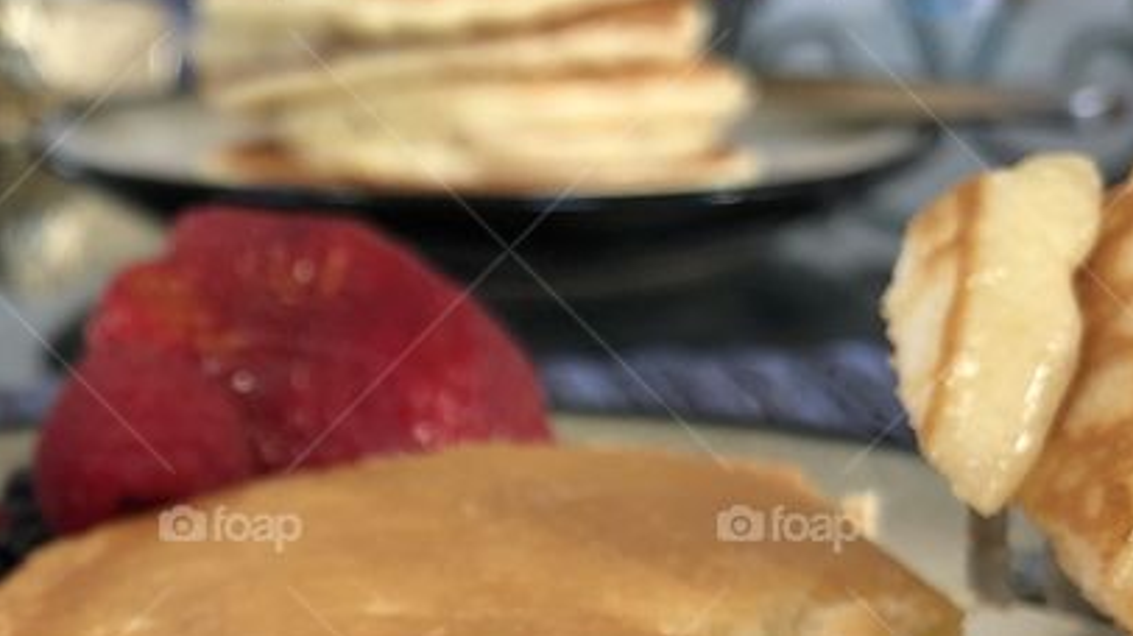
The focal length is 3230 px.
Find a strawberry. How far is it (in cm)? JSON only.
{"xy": [272, 366], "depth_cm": 30.1}
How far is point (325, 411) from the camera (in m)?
0.298
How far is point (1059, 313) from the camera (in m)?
0.246
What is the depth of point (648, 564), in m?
0.255
